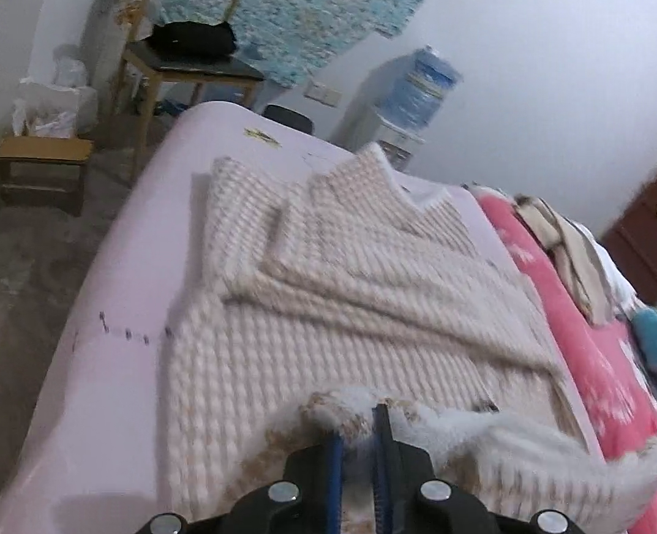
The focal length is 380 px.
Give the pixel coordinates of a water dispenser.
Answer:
(419, 94)

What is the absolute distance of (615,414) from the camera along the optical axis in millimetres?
409

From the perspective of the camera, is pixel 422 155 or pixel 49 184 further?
pixel 422 155

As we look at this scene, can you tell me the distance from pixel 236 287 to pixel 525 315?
0.39m

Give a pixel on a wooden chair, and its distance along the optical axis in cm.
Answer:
[186,56], 99.7 cm

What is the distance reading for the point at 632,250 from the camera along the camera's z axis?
2221 mm

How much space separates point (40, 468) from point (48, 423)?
0.03m

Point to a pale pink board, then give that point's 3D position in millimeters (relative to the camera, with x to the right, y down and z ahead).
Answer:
(118, 296), at (-155, 16, 247)

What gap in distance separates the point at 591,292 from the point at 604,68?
193.3cm

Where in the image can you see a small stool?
(38, 160)

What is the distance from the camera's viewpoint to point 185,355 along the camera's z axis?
0.23m

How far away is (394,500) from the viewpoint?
0.07 m

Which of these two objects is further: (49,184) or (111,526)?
(49,184)

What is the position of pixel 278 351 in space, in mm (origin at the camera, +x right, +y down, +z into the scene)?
(-37, 61, 268)

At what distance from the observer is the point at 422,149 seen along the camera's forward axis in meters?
1.89

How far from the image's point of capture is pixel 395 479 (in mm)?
77

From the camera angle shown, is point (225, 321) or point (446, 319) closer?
point (225, 321)

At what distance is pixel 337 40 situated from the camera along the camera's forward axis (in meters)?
1.54

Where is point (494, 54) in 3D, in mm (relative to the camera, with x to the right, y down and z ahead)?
(802, -1119, 1568)

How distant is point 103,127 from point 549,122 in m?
2.22

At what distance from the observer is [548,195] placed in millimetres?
2116
